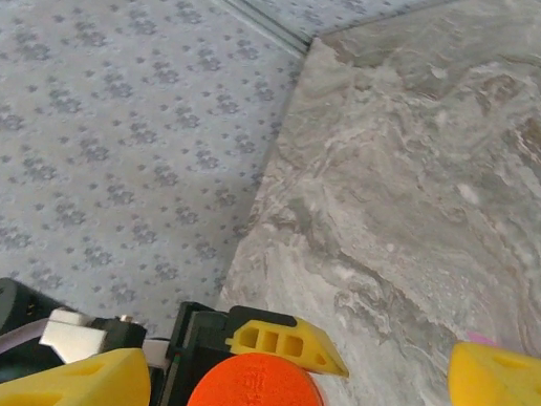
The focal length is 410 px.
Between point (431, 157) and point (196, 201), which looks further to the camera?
point (196, 201)

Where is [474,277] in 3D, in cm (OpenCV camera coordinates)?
(20.7, 7.6, 40.2)

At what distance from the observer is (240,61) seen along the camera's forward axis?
2.682ft

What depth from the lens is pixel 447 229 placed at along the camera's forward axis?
17.50 inches

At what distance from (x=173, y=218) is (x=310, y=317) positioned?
1.163ft

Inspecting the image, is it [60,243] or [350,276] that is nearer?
[350,276]

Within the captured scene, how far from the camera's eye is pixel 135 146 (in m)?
0.746

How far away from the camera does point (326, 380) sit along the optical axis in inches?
20.50

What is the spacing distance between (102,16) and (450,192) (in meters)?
0.607

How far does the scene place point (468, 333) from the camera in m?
0.390

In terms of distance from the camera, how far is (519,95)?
42.1 centimetres

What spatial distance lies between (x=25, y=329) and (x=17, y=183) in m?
0.556

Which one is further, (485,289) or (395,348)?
(395,348)

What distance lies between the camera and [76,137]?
696 millimetres

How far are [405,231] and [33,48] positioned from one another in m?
0.614

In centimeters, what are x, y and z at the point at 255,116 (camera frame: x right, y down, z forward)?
(-3.1, -17.8, 85.3)

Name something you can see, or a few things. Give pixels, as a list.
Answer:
- cap (253, 404)

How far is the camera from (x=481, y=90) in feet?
1.514
